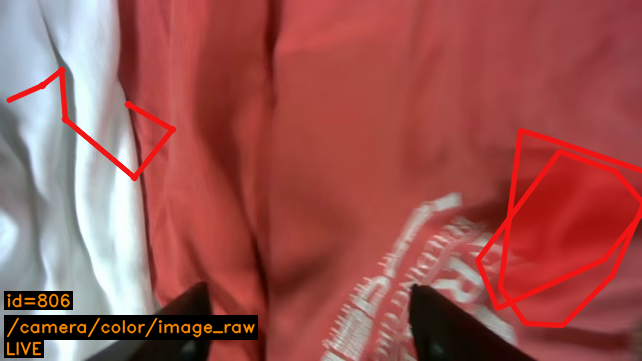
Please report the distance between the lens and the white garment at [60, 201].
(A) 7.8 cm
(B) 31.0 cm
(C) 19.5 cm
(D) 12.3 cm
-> (D)
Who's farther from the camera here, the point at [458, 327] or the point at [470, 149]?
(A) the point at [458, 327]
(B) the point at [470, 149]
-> (B)
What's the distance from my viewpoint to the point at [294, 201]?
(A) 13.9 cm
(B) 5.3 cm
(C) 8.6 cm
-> (A)
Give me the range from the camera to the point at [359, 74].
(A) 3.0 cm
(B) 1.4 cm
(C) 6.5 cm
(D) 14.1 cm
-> (D)
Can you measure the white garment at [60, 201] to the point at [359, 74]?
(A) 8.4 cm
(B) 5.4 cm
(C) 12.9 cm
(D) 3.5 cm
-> (C)
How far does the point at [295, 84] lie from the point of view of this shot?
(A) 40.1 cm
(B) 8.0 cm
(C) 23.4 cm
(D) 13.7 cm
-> (D)
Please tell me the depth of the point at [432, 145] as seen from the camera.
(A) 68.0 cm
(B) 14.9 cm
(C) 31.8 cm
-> (B)
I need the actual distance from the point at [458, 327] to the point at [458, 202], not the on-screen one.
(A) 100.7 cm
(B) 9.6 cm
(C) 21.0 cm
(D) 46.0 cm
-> (B)
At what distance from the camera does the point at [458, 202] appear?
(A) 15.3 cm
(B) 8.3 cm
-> (A)
